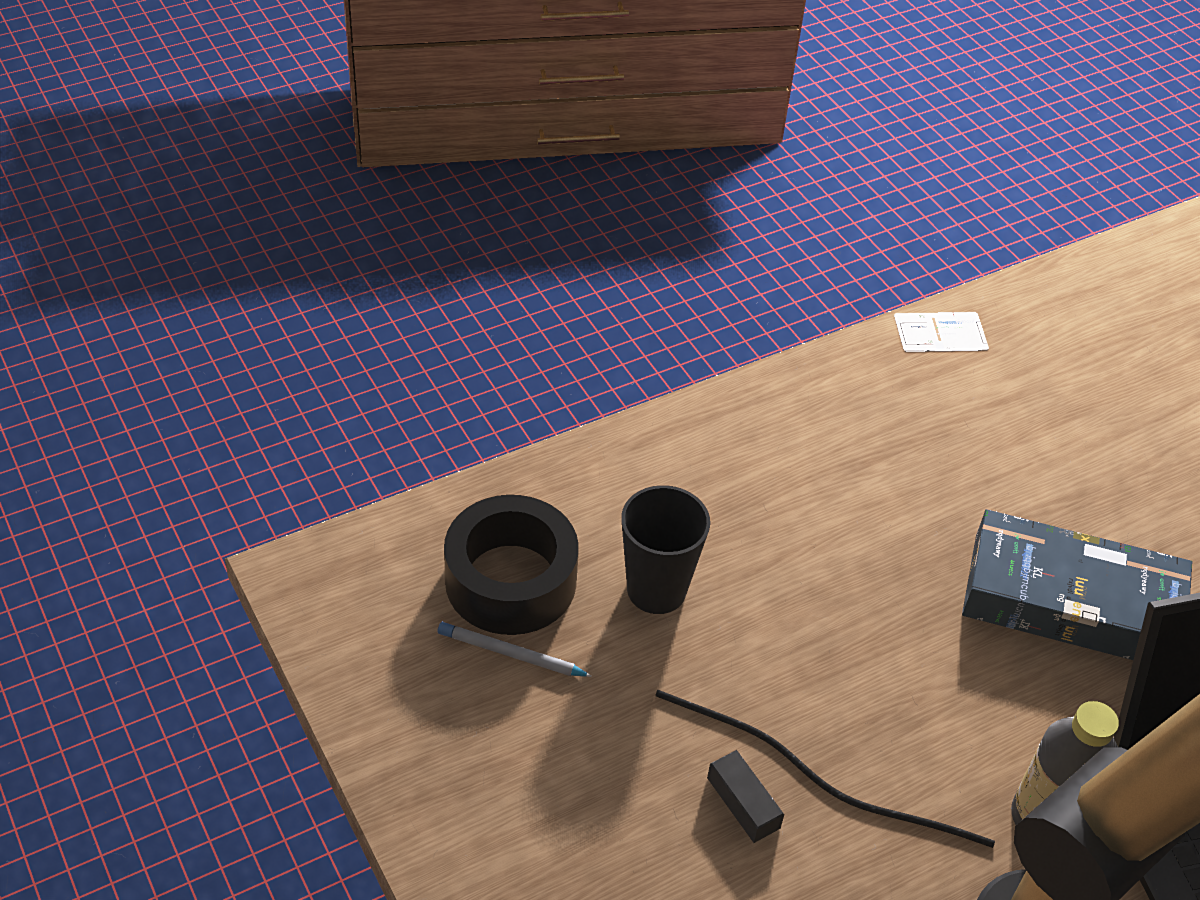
Tell me if the spot at pixel (306, 490) is farther away than the cup at (663, 531). Reply YES or NO.
=> YES
between the card at (941, 332) and the spot at pixel (466, 598) which is further from camera
Reply in plain English.
=> The card at (941, 332) is further.
What is the distance between the camera and the spot at pixel (1170, 852) in feet? Reply in plain English.
=> The depth is 4.1 feet.
Give the depth of the spot at pixel (732, 87) relative to the camera. [feet] Reply in plain English.
=> I'd say 9.6 feet.
